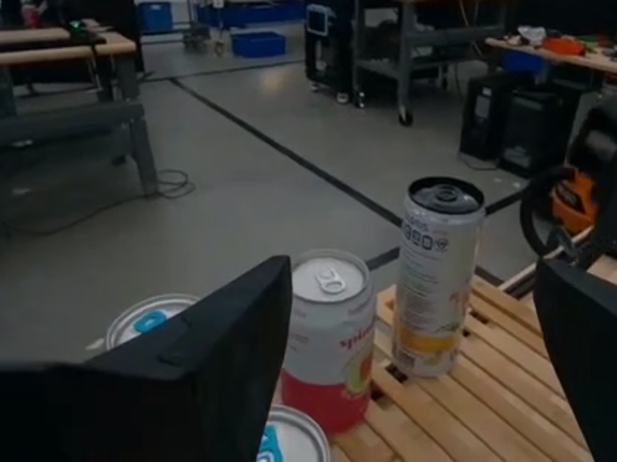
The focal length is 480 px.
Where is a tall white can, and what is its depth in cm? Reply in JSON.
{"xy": [445, 212], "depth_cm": 31.3}
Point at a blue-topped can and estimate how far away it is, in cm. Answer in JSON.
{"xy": [164, 302], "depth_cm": 25.3}
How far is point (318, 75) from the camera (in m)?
4.525
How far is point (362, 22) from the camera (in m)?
3.905
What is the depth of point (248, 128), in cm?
363.4
